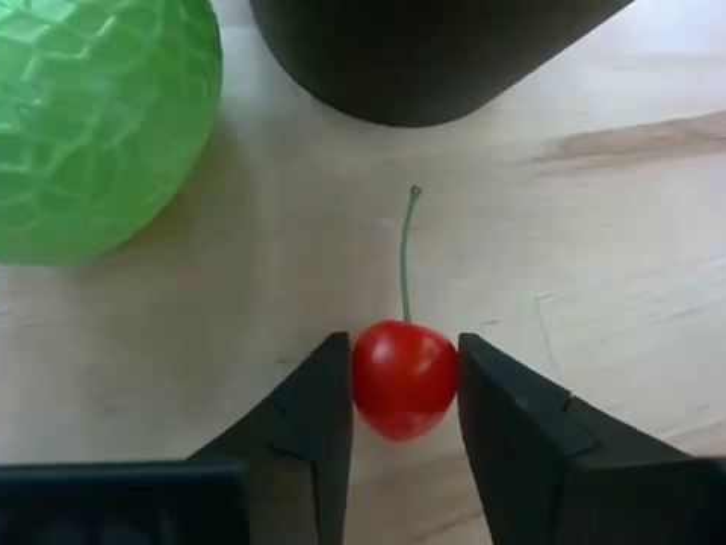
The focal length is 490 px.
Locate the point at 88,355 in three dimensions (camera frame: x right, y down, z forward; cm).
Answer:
(-6.1, 1.8, 10.9)

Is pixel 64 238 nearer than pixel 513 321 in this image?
Yes

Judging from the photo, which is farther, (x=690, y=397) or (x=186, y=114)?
(x=690, y=397)

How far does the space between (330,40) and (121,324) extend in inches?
3.04

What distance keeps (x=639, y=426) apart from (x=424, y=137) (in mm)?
96

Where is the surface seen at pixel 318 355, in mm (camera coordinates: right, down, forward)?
(-8, 15, 92)

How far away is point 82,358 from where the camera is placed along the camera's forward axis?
10.9 cm

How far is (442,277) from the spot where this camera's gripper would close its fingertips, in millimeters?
26

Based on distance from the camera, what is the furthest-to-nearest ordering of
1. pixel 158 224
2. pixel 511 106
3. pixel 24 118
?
pixel 511 106 → pixel 158 224 → pixel 24 118

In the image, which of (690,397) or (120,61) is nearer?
(120,61)

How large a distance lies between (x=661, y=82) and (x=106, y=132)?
0.521 ft

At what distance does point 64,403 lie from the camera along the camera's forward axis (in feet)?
0.350

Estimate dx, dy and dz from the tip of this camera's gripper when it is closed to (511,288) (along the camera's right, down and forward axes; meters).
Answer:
(0.028, -0.014, 0.021)

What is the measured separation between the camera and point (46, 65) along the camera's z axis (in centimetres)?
7.5

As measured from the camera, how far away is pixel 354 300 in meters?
0.122

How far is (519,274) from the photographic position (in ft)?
0.431

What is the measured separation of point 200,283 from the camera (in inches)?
4.59

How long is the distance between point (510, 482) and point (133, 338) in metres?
0.085

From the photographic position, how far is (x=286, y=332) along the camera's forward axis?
0.118m

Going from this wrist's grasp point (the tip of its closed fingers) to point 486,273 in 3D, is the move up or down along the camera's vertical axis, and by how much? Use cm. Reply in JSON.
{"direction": "up", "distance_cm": 1.8}

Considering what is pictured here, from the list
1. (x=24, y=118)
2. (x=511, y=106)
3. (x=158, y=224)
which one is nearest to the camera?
(x=24, y=118)

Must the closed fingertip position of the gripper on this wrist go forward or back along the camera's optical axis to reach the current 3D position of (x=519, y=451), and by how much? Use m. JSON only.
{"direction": "back", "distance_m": 0.036}

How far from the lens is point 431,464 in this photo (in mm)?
118

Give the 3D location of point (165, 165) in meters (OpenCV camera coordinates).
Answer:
(-0.037, -0.020, 0.092)

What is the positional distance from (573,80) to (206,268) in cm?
12.0

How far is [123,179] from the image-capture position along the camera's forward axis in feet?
0.283

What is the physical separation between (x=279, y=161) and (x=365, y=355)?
55mm
